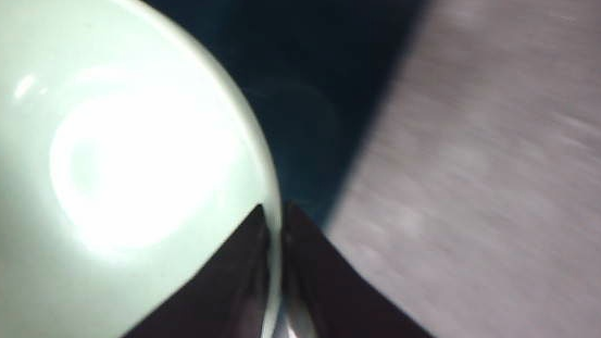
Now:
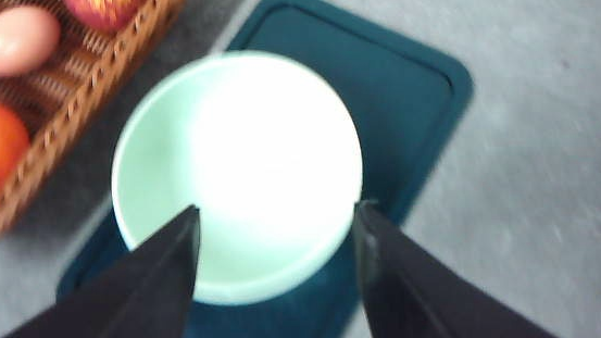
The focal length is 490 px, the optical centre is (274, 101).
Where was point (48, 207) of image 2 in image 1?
out of view
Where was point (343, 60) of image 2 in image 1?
out of view
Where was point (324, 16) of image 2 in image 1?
out of view
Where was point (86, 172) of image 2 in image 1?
hidden
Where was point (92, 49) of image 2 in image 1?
out of view
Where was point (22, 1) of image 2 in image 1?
out of view
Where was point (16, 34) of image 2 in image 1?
out of view
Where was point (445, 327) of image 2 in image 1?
on the gripper
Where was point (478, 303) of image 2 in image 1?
on the gripper
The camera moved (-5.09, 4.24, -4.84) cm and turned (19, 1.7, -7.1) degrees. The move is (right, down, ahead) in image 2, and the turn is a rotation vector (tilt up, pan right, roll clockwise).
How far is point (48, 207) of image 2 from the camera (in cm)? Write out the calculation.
In image 1: out of view, so can't triangulate
Depth by eye: about 32.5 cm
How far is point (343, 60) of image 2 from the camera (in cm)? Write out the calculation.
In image 1: out of view, so can't triangulate
Depth by eye: about 33.7 cm
